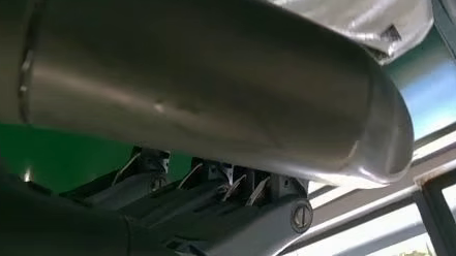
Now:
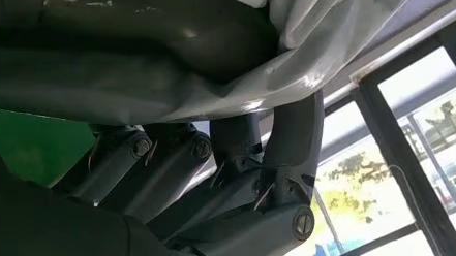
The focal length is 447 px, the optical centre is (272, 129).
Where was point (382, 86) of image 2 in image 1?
[445, 191]
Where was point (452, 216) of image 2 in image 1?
out of view
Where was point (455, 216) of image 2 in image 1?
out of view
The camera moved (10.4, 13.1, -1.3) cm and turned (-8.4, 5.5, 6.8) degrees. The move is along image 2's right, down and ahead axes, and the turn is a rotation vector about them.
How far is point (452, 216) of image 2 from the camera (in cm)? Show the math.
In image 1: out of view, so can't triangulate
Depth ≈ 291.7 cm
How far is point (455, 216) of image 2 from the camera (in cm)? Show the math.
In image 1: out of view, so can't triangulate
Depth ≈ 290.9 cm
